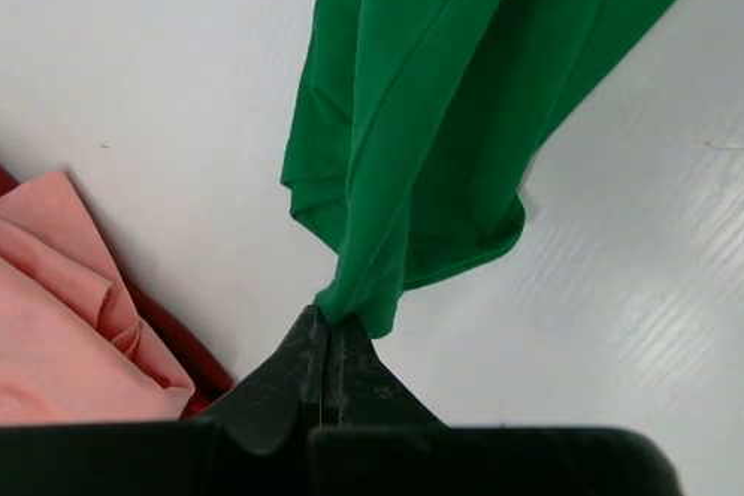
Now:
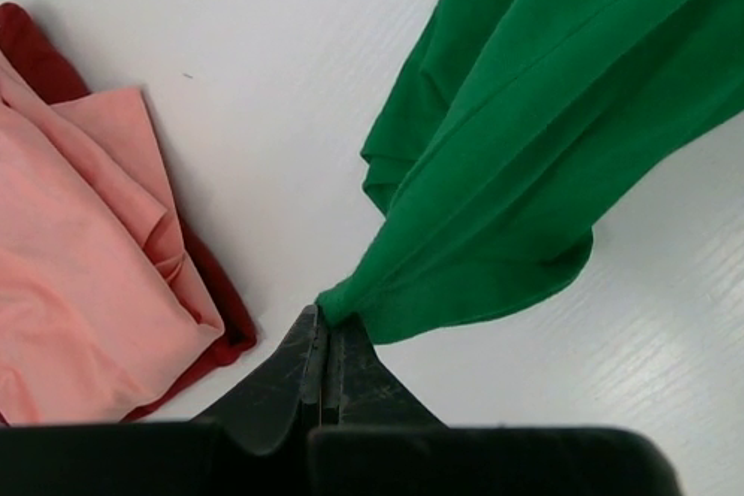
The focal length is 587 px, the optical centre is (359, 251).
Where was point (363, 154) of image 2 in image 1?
[284, 182]
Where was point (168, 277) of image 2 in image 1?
[127, 349]
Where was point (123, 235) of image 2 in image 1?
[72, 318]
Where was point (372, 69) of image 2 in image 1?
[273, 97]
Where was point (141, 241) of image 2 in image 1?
[92, 320]
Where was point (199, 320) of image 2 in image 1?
[166, 385]
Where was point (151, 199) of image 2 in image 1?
[94, 275]
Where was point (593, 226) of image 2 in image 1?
[519, 194]
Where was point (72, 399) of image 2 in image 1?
hidden
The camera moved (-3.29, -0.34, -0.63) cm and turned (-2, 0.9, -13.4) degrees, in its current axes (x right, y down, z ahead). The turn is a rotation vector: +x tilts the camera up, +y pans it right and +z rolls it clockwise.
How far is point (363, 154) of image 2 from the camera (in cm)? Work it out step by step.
Match in image 1: (284, 182)
Lens distortion: small
Without the rotation = (284, 182) rotated by (2, -0.9, 13.4) degrees = (295, 144)
Disparity in x = 295 - 363 = -68 px
Pixels from centre = 295 - 359 = -64 px
Depth = (focal length * move right - pixels from centre * move ahead) / disparity = (587 * (-3.29) - (-64) * (-0.63)) / (-68) = (-1931.23 - 40.32) / (-68) = -1971.55 / (-68) = 29.0 cm
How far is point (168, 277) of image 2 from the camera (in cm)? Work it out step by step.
Match in image 1: (127, 349)
Lens distortion: small
Without the rotation = (127, 349) rotated by (2, -0.9, 13.4) degrees = (103, 271)
Disparity in x = 103 - 168 = -65 px
Pixels from centre = 103 - 359 = -256 px
Depth = (focal length * move right - pixels from centre * move ahead) / disparity = (587 * (-3.29) - (-256) * (-0.63)) / (-65) = (-1931.23 - 161.28) / (-65) = -2092.51 / (-65) = 32.2 cm
